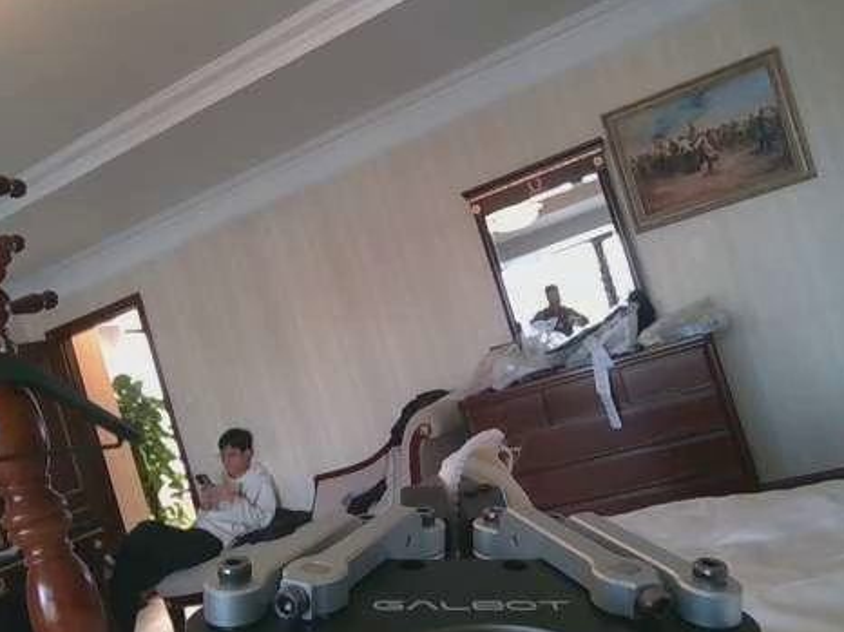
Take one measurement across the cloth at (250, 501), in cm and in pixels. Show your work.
True size ≈ 45.9 cm
Edges: (215, 535), (272, 482)
Size in pixels = √((272 - 215)² + (535 - 482)²) = 78 px
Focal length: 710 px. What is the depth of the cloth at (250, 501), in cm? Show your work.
Distance from the camera = focal length × true size / size in pixels = 710 × 45.9 / 78 = 417.8 cm
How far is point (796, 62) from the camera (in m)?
3.144
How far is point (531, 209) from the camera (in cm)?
363.2
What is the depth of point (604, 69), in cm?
347.1
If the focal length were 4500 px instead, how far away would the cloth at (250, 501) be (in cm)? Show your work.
Distance from the camera = focal length × true size / size in pixels = 4500 × 45.9 / 78 = 2648.1 cm
